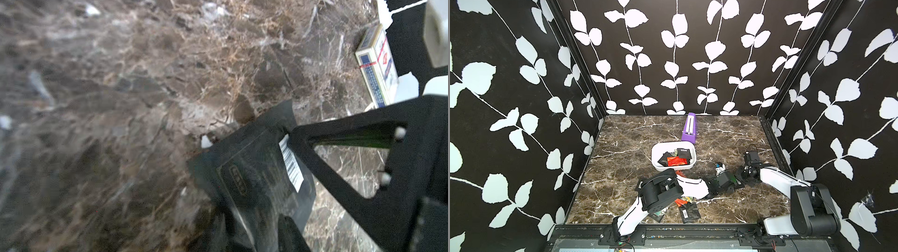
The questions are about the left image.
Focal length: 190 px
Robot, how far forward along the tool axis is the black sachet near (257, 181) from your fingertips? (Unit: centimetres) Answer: Around 1.8 cm
